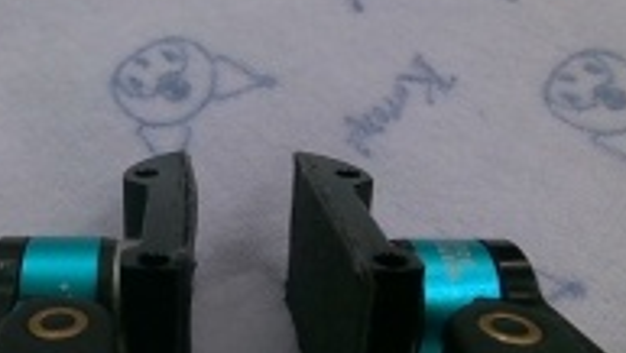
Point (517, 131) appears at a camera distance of 12.0 cm.
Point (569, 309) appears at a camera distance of 10.4 cm.
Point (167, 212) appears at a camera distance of 8.1 cm.
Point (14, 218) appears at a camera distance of 9.4 cm.
